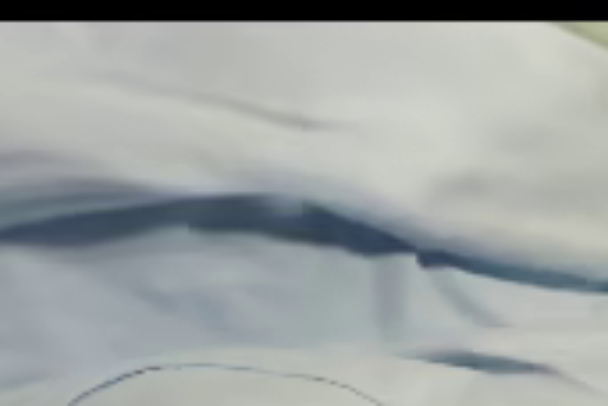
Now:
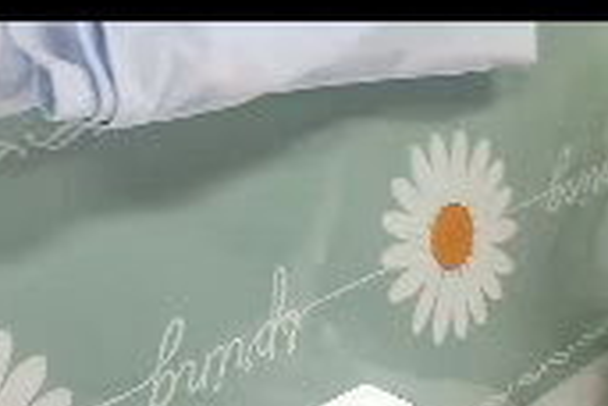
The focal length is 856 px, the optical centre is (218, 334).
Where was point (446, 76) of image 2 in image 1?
out of view
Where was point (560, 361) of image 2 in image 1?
out of view
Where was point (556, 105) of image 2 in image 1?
out of view
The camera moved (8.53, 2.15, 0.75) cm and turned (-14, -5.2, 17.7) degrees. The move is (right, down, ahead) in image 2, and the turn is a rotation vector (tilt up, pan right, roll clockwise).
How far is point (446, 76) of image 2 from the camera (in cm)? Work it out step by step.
Same point in image 1: out of view, so can't triangulate
Estimated depth ≈ 47.5 cm
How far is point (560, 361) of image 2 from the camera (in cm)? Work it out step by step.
Same point in image 1: out of view, so can't triangulate
Estimated depth ≈ 56.7 cm
